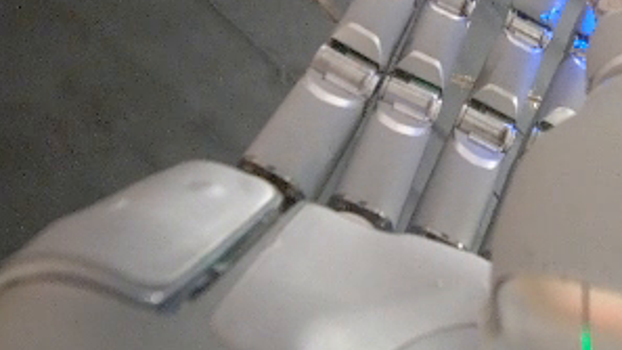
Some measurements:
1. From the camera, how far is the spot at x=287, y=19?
roughly 21.7 inches
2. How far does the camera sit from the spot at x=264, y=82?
roughly 21.7 inches
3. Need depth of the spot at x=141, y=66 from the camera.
roughly 20.3 inches
